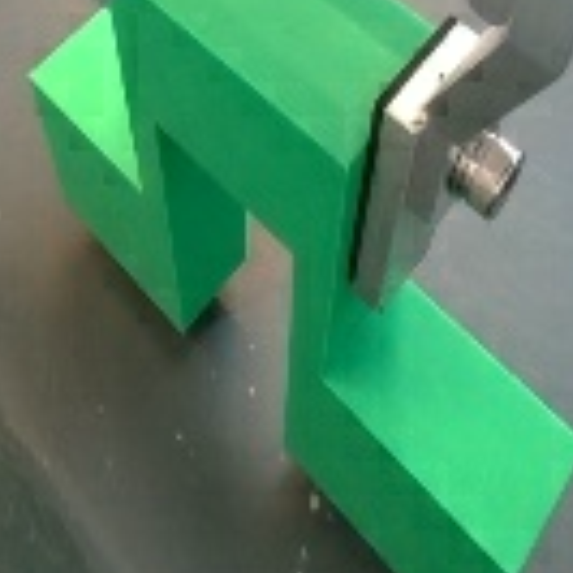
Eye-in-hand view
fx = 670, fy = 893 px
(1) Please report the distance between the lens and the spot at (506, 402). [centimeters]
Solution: 15.6 cm, roughly.
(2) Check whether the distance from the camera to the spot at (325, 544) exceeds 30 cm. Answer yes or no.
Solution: No
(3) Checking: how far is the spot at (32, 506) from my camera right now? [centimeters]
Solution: That's 18.3 cm.
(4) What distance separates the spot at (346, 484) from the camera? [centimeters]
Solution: Estimated at 17.5 cm.
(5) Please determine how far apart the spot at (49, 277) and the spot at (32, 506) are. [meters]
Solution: Estimated: 0.068 m.
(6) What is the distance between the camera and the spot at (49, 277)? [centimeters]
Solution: Approximately 22.9 cm.
